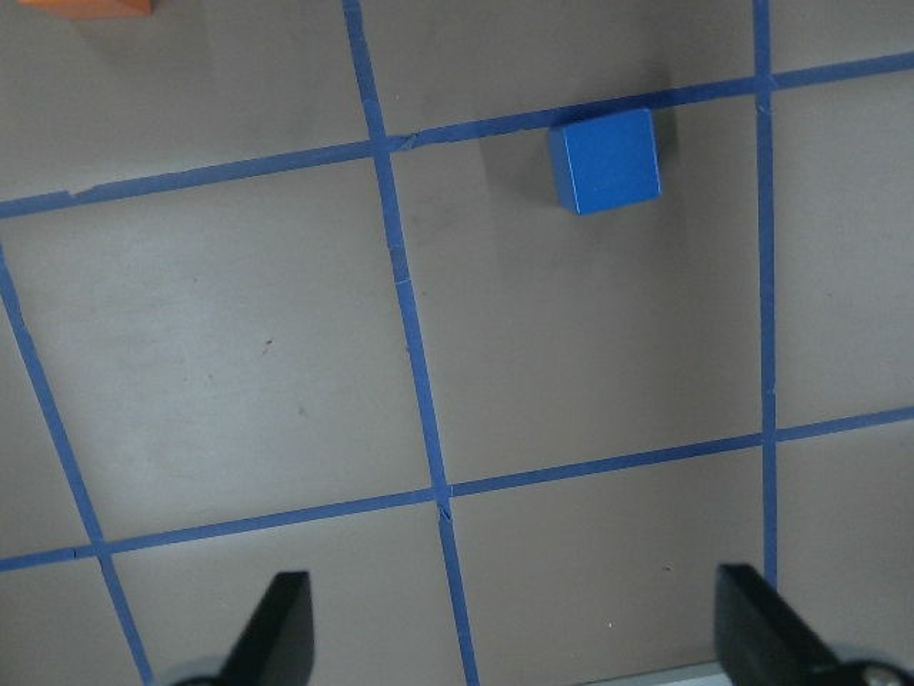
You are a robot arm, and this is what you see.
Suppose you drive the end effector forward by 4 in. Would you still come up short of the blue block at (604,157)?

yes

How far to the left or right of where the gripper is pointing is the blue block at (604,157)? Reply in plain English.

In the left-right direction, the blue block at (604,157) is displaced from the claw by 2.7 in right.

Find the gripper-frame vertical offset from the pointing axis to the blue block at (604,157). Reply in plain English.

In the gripper's frame, the blue block at (604,157) sits relative to its pointing line, up or down, at 5.4 in up.

